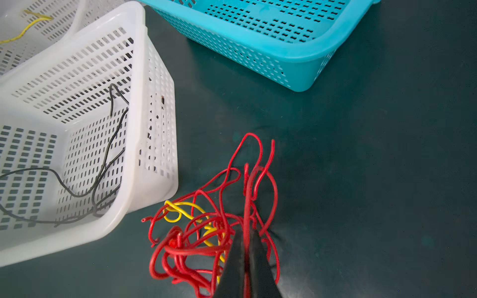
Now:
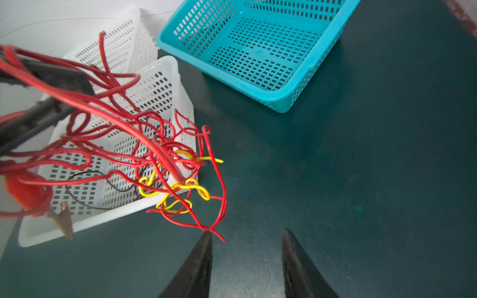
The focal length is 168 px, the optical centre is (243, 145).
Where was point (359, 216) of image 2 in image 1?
[426, 255]
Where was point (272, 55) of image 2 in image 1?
[283, 12]
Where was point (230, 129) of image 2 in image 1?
[224, 114]
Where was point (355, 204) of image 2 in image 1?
[418, 235]
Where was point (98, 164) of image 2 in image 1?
[47, 158]
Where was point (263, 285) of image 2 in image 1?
out of view
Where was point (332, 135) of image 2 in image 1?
[375, 126]
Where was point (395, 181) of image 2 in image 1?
out of view
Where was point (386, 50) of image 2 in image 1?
[455, 1]
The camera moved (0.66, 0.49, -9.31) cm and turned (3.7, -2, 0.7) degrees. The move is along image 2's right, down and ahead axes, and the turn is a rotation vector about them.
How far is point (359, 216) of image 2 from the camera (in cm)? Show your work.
Match in image 1: (426, 255)
Lens distortion: small, but non-square pixels can throw off triangulation
Depth by eye ≈ 22.3 cm
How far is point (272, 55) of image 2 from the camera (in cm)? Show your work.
Match in image 1: (283, 12)
Lens distortion: small, but non-square pixels can throw off triangulation
Depth by eye ≈ 37.5 cm
